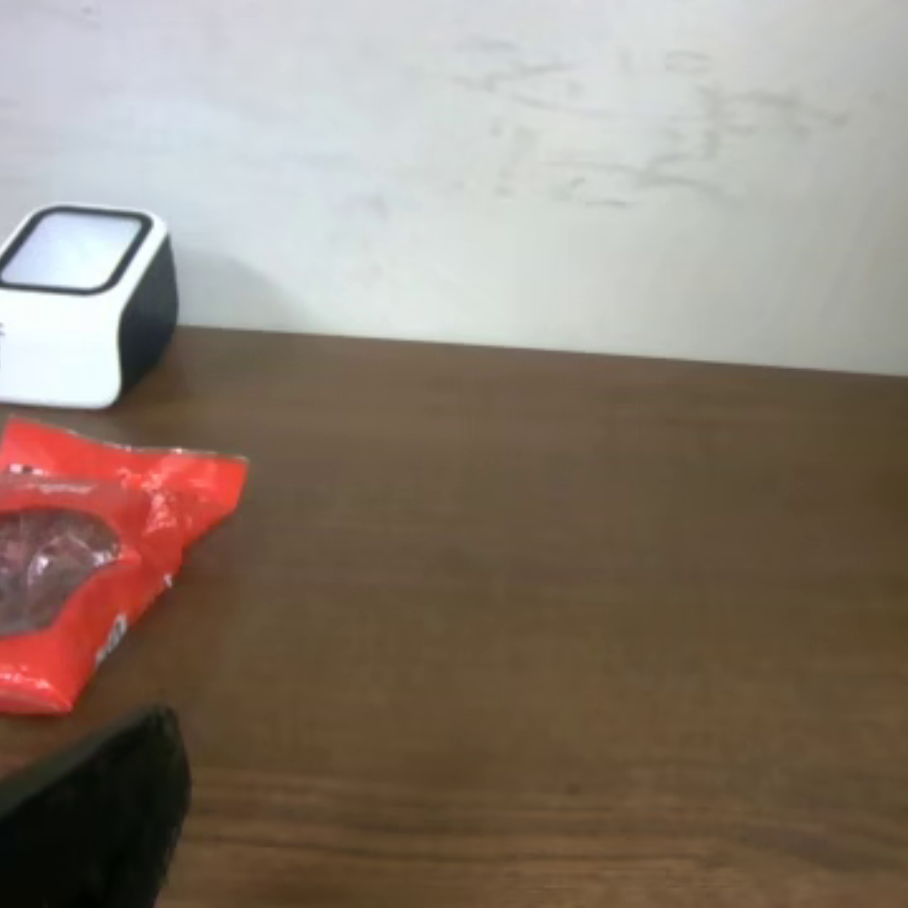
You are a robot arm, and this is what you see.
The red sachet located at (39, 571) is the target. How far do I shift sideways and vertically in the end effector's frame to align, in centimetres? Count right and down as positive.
-21, 10
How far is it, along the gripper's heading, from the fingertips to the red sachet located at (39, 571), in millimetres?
192
